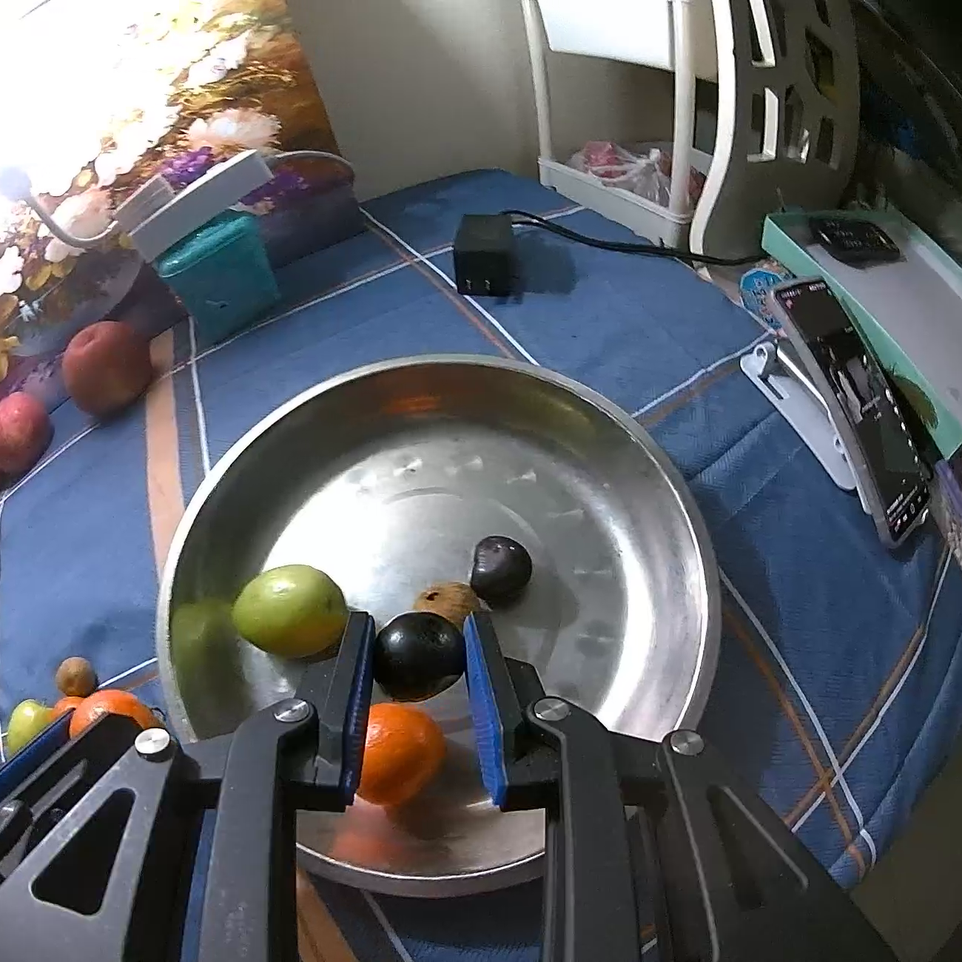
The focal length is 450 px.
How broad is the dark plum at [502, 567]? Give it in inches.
approximately 0.9 inches

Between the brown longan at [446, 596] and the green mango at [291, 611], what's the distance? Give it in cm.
approximately 5.9 centimetres

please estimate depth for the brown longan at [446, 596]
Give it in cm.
approximately 16.9 centimetres

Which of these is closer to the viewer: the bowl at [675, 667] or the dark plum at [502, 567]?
the bowl

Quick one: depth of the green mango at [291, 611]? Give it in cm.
approximately 16.5 centimetres

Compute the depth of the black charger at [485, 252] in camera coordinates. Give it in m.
approximately 0.261 metres

